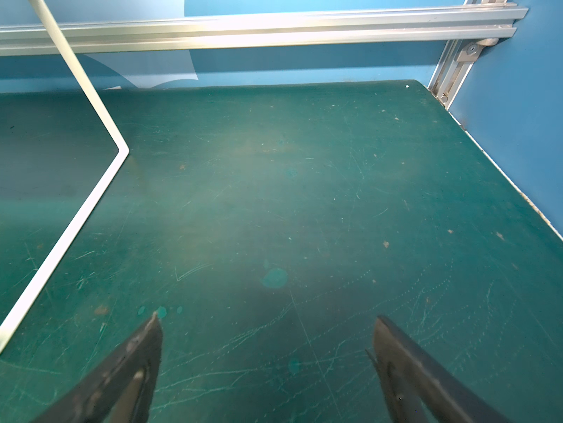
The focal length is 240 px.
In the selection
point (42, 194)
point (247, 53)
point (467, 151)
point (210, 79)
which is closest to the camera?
point (42, 194)

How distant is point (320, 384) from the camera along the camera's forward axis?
152 mm

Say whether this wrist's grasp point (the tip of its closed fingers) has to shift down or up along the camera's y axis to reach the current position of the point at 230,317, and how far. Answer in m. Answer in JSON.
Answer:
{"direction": "down", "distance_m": 0.023}

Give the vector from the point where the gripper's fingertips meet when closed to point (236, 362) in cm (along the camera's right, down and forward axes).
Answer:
(-2.2, 4.3, 5.9)

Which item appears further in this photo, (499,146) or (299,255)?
(499,146)

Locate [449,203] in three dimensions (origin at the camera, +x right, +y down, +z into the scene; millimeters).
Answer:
(167, -8, 254)

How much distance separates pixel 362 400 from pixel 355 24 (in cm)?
39.6

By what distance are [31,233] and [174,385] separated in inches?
7.80

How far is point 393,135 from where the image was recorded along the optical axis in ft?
1.06

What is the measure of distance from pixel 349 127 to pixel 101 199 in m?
0.31

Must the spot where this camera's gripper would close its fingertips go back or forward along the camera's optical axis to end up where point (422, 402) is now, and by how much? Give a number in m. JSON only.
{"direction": "back", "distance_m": 0.023}

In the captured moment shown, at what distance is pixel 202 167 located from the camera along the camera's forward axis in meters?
0.27

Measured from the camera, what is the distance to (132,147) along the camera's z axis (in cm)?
29.0

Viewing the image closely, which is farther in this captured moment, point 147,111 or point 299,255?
point 147,111

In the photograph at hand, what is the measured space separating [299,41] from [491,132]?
0.28 meters

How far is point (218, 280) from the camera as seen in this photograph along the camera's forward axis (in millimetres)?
187

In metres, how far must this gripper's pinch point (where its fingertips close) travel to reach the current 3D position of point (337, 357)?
0.09

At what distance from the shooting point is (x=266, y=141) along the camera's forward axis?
0.30m

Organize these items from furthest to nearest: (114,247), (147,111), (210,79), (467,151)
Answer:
(210,79), (147,111), (467,151), (114,247)

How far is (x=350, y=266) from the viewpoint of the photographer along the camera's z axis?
0.20 meters

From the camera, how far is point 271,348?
6.36 inches

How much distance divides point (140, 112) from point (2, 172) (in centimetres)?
17.6

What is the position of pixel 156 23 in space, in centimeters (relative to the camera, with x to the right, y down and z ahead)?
(-18.1, -25.2, 31.8)

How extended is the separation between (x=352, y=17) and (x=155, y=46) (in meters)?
0.28

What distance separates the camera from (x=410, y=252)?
214 mm

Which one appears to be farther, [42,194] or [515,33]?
[515,33]

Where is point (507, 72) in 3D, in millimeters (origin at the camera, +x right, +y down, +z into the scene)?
(281, -162, 315)
